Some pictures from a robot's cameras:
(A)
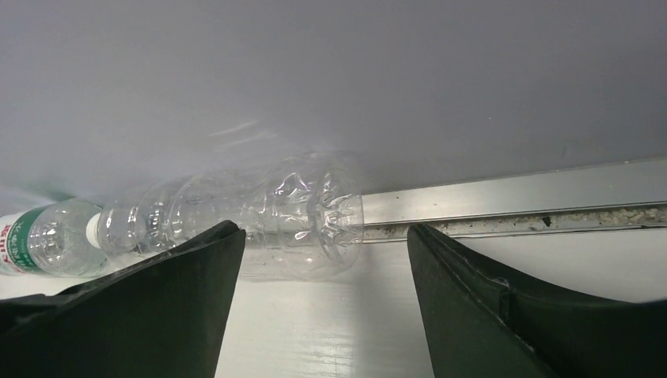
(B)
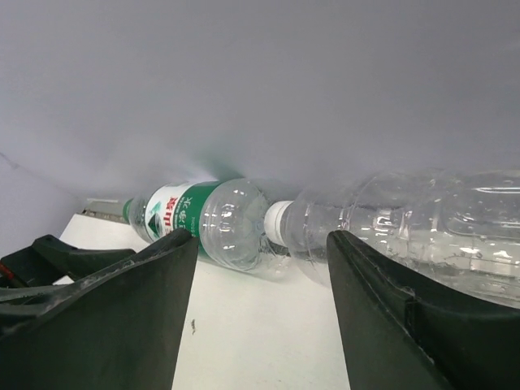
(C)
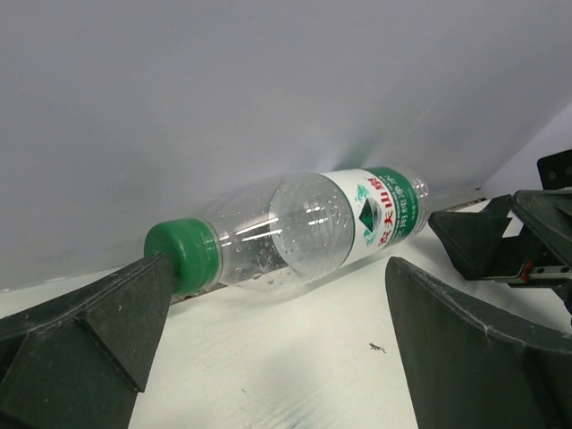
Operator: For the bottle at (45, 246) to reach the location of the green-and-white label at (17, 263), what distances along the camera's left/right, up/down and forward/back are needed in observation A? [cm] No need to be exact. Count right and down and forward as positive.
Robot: -5, 2, 3
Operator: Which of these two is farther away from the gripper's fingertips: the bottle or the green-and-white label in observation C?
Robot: green-and-white label
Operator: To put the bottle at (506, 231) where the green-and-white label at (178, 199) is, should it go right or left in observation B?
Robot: left
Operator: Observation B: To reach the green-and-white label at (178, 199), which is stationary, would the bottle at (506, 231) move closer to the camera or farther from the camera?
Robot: farther
